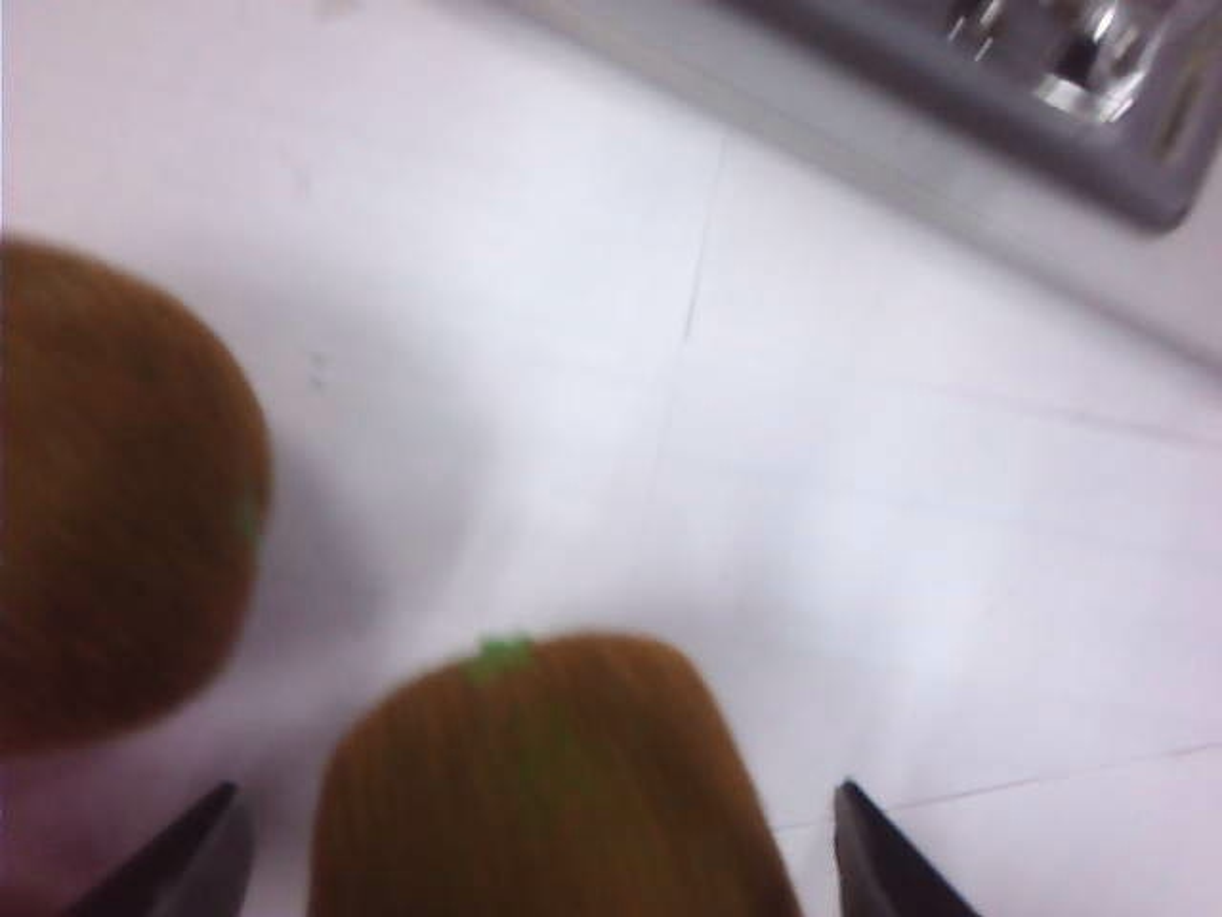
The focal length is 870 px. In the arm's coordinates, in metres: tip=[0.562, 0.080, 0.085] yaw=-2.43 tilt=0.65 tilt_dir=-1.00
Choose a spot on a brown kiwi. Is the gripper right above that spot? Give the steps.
Brown kiwi: at (535, 763)
Spot straight below the gripper: (541, 793)
Gap right in the picture: about 0.000 m
Gap up in the picture: about 0.004 m
Picture right, in the arm's axes = (cos(yaw), sin(yaw)) = (cos(-2.43), sin(-2.43)) = (-0.757, -0.653)
Picture up, in the arm's axes = (-sin(yaw), cos(yaw)) = (0.653, -0.757)
Move = gap right * picture right + gap up * picture up = 0.000 * (-0.757, -0.653) + 0.004 * (0.653, -0.757) = (0.003, -0.003) m
Target = tip + move = (0.562, 0.080) + (0.003, -0.003) = (0.565, 0.077) m
Distance to move = sqrt(0.003^2 + (-0.003)^2) = 0.004 m
Lined up (within 0.02 m)? 0.004 < 0.02, so yes
